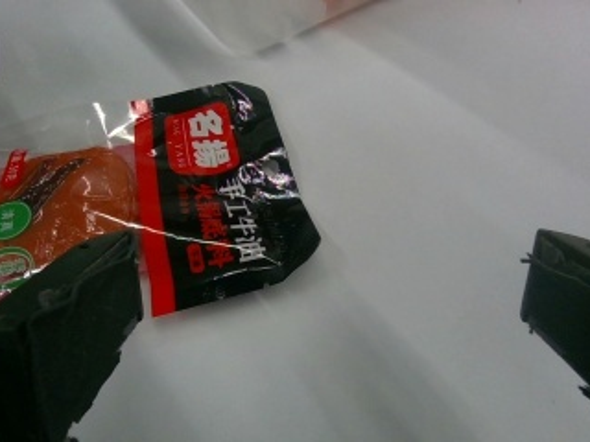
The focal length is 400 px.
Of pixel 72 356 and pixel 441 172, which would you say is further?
pixel 441 172

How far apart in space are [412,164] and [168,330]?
129mm

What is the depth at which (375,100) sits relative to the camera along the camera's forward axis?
0.696 feet

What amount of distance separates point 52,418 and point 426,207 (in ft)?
0.51

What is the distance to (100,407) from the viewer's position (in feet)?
0.47

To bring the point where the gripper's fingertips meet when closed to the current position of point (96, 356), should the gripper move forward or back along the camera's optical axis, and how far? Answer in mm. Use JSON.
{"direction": "back", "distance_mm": 41}

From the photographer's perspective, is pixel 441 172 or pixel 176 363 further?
pixel 441 172

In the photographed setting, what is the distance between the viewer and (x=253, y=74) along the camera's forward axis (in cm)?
22.8

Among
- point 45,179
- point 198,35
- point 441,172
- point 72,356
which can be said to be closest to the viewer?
point 72,356

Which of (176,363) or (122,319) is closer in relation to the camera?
(122,319)

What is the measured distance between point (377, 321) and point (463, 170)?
8.5 cm

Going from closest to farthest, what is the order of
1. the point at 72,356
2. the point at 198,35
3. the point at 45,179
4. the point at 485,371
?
1. the point at 72,356
2. the point at 485,371
3. the point at 45,179
4. the point at 198,35

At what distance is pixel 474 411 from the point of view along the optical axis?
133 millimetres

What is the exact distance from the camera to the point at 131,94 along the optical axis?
0.23 meters

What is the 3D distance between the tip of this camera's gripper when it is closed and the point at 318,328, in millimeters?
50

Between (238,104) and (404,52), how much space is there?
0.10 m

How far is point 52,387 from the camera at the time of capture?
6.1 cm

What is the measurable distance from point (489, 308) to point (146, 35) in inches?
9.71

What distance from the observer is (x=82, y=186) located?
0.16 m

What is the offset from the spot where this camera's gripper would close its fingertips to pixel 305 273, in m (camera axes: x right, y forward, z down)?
(-0.005, 0.050, 0.013)

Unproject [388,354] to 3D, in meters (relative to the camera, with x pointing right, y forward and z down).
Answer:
(0.034, 0.144, 0.048)

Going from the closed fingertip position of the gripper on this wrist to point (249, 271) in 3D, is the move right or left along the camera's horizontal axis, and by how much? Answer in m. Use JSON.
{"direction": "left", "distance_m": 0.026}

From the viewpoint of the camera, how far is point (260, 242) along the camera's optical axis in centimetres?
15.9

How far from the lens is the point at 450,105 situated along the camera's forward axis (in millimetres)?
208

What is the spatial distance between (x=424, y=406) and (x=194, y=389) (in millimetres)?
81

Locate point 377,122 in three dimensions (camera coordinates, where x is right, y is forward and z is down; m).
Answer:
(0.042, 0.204, -0.050)

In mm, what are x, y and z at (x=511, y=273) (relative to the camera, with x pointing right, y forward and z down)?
(86, 158, 21)
